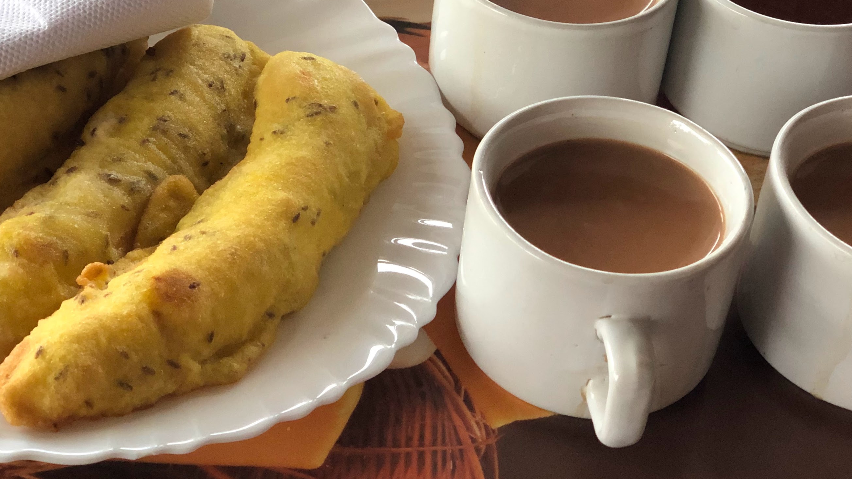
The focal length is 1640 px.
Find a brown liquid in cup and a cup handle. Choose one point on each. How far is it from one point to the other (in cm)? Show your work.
Brown liquid in cup: pixel (609, 206), depth: about 45.5 cm
Cup handle: pixel (621, 382), depth: about 41.5 cm
Difference in the image plane: about 4.1 cm
Depth difference = 45.5 - 41.5 = 4.0 cm
Distance = sqrt(difference in the image plane^2 + depth difference^2) = sqrt(4.1^2 + 4.0^2) = 5.7 cm
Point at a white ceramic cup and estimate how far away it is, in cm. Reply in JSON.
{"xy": [595, 308], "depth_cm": 42.4}
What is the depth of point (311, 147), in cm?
50.1
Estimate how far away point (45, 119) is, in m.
0.526
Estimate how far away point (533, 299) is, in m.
0.433
